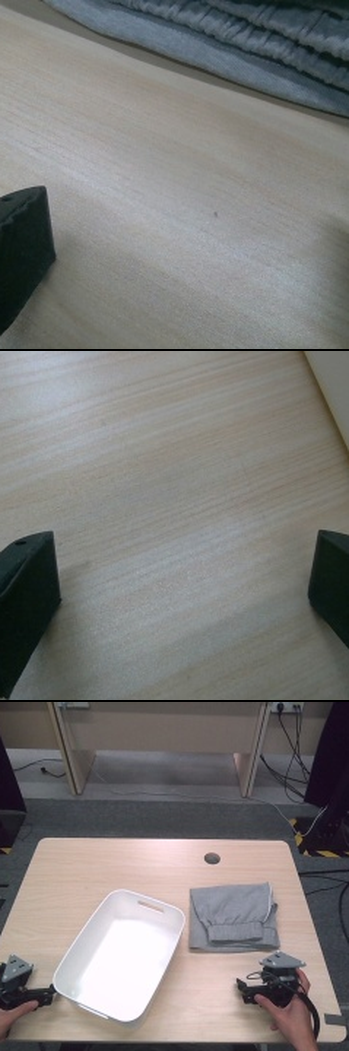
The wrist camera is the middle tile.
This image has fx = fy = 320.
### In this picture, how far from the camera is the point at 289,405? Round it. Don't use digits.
Fifteen centimetres

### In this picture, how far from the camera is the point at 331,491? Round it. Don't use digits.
Thirteen centimetres

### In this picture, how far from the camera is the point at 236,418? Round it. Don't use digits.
Fourteen centimetres

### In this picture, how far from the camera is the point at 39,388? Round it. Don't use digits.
Fifteen centimetres

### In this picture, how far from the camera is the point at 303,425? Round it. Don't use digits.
Fourteen centimetres

